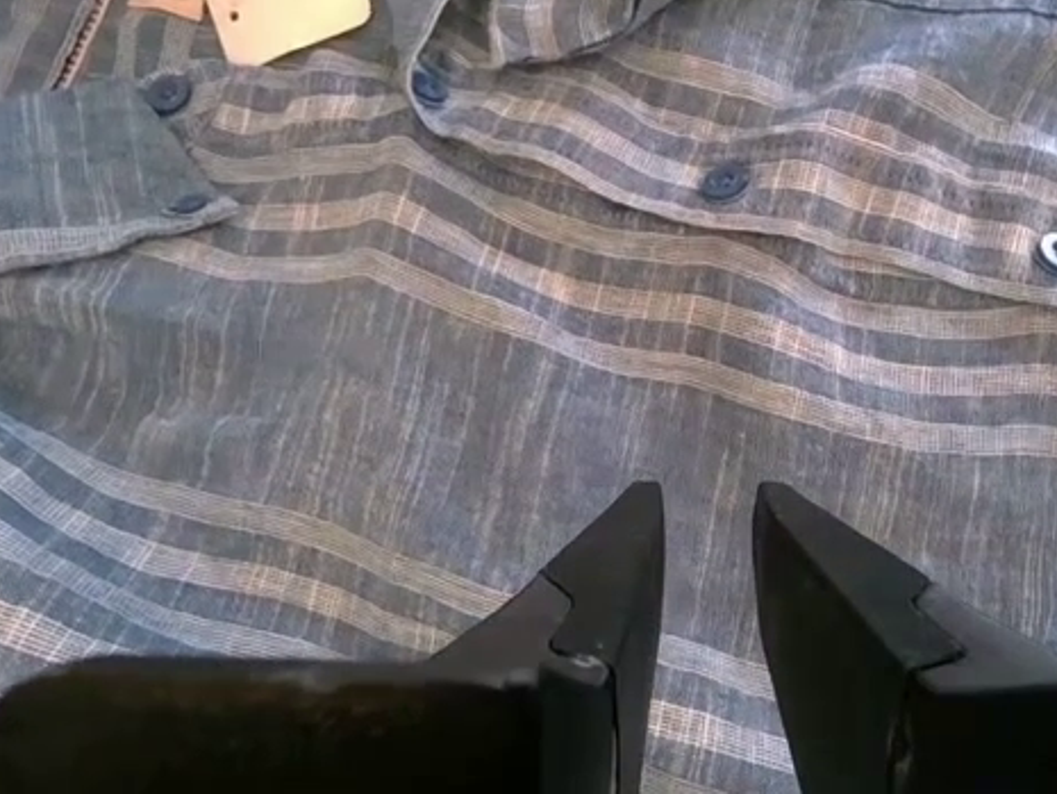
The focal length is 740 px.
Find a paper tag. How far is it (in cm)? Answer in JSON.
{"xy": [280, 12], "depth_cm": 22.3}
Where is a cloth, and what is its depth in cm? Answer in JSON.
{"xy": [594, 237], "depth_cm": 20.8}
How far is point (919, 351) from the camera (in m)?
0.195
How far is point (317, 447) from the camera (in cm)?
19.9
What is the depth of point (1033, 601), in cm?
18.4
